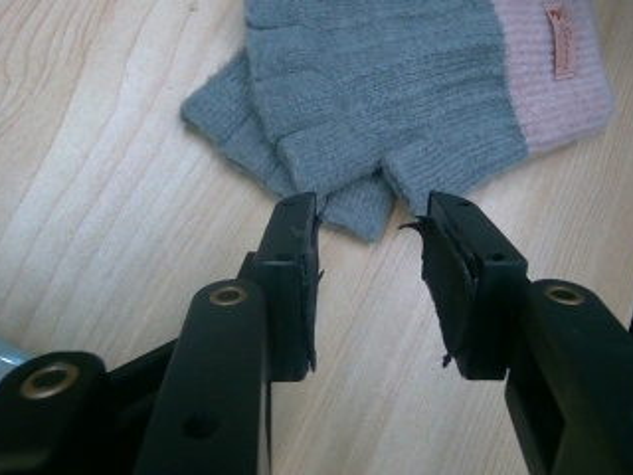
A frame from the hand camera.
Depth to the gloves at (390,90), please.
169 mm, roughly.

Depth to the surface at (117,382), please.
70 mm, roughly.

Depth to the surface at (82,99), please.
174 mm, roughly.

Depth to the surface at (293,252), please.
86 mm, roughly.

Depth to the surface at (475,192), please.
184 mm, roughly.

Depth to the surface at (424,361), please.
163 mm, roughly.

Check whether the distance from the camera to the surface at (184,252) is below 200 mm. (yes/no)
Yes

